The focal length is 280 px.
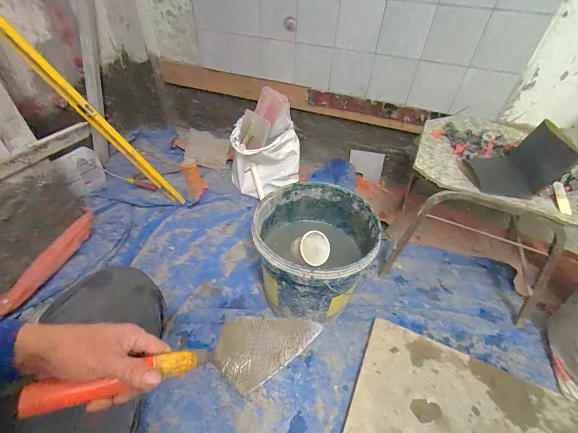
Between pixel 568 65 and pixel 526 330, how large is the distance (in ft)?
2.673

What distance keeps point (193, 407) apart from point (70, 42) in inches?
56.52

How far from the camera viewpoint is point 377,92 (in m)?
1.097

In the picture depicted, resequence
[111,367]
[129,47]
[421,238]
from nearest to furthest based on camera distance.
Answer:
[111,367] < [421,238] < [129,47]

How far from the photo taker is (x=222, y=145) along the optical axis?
54.90 inches

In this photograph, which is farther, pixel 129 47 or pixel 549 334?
pixel 129 47

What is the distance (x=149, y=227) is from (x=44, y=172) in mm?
382

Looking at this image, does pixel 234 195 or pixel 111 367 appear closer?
pixel 111 367

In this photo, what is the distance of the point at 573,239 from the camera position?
1.142m

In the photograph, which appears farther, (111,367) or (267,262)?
(267,262)

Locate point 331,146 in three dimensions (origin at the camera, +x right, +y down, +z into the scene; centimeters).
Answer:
(19.4, -32.3, 129.9)

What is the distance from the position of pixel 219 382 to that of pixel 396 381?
444 mm

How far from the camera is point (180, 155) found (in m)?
1.452

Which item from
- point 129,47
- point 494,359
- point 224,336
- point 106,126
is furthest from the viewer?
point 129,47

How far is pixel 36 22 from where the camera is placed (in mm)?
1065

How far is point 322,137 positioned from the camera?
1281 mm

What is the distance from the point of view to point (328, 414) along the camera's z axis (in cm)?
65.9

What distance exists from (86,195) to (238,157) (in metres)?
0.621

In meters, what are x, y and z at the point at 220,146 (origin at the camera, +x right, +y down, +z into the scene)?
(-0.338, -0.349, 1.401)

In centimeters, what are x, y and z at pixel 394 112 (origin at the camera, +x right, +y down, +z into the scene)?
(41.6, -41.1, 111.6)

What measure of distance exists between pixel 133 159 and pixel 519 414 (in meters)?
1.312

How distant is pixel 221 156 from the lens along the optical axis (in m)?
1.405

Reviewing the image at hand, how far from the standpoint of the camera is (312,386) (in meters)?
0.707
